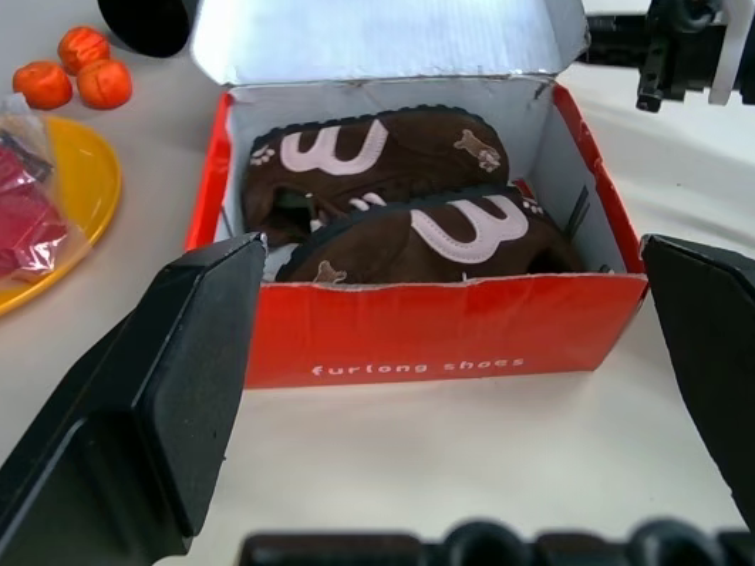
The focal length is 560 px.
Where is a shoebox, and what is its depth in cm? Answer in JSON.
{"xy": [350, 4], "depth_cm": 35.8}
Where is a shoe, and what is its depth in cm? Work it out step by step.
Location: (404, 154)
Edges: (242, 199), (491, 128)
Size in the image = √((491 − 242)² + (199 − 128)²) = 259 px
Physical size ≈ 15.1 cm
Distance from the camera = focal length × physical size ÷ size in the image = 560 × 15.1 ÷ 259 = 32.6 cm
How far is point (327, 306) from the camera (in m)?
0.233
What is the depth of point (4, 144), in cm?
35.4
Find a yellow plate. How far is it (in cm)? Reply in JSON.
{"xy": [86, 159], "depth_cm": 38.7}
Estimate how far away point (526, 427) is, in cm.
27.6
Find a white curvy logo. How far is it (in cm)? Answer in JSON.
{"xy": [492, 231], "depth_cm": 29.0}
